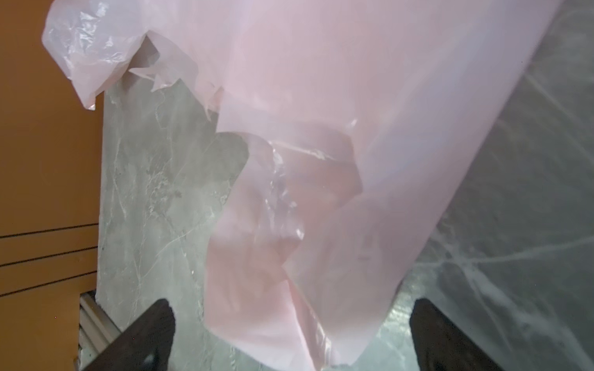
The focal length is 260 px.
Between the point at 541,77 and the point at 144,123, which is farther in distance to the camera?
the point at 144,123

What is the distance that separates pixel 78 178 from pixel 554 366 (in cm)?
51.9

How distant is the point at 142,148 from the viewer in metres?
0.28

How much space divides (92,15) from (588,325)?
0.34 metres

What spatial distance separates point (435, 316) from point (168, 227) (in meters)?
0.23

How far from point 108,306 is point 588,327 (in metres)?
0.44

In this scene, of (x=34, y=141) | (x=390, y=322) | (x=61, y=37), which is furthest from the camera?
(x=34, y=141)

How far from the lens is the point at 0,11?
0.31 m

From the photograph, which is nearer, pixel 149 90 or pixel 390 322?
pixel 390 322

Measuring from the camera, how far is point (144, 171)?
0.28 metres

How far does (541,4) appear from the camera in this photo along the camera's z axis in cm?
8.6

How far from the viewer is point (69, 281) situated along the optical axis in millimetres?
409

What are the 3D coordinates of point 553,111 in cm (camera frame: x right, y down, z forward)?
(8.7, -2.4, 8.8)

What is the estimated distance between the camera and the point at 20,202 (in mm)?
351

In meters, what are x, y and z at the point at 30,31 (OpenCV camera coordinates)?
(-0.352, -0.190, 0.330)

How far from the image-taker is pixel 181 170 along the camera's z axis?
0.770ft

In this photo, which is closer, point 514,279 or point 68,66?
point 514,279

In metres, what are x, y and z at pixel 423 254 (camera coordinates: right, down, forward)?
(0.054, 0.027, 0.116)

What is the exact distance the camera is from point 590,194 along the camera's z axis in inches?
3.32

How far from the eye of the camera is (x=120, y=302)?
325 millimetres

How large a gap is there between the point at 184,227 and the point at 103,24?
0.562 feet

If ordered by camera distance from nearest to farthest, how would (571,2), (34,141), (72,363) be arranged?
(571,2) → (34,141) → (72,363)

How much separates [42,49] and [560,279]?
1.771ft
